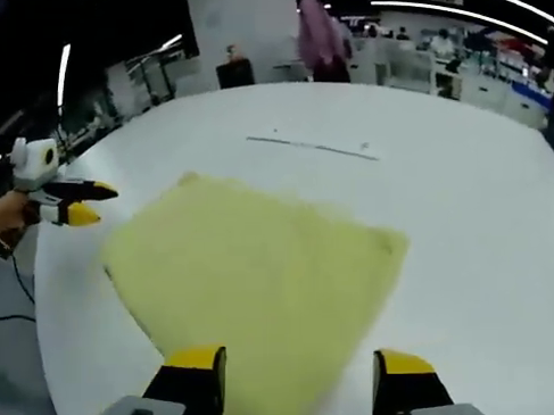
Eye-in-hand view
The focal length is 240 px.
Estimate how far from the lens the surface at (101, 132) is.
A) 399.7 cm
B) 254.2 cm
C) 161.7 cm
A
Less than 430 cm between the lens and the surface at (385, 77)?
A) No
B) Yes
B
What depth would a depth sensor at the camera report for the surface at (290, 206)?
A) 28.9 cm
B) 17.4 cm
A
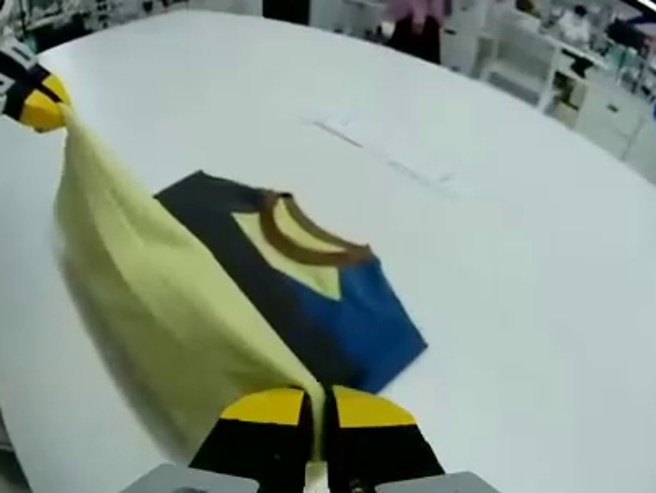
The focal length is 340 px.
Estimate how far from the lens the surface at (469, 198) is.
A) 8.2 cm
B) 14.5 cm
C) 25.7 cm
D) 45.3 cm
D
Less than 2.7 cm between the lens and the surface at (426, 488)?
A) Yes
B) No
B
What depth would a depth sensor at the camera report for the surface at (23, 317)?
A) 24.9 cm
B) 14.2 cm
A
